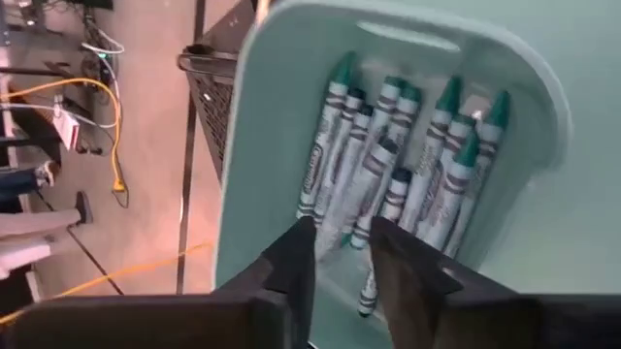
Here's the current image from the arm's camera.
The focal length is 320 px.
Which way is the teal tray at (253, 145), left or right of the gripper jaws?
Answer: left
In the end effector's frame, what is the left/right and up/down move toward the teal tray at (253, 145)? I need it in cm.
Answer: left: 3.6, up: 2.2
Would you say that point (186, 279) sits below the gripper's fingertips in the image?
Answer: yes
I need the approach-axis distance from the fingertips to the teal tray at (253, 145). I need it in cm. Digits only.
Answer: 3.6
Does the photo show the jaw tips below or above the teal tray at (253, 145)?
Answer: below
